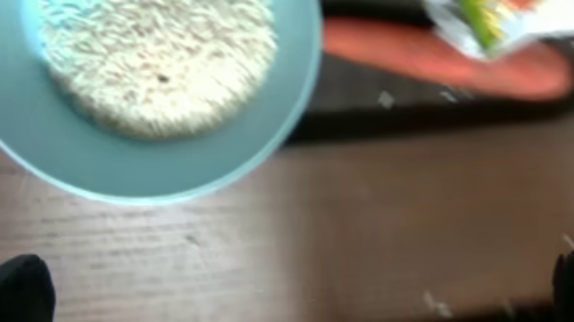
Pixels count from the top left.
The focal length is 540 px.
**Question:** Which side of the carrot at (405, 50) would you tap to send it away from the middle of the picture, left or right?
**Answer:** left

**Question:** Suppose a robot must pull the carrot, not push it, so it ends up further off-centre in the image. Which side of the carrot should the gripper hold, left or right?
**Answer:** right

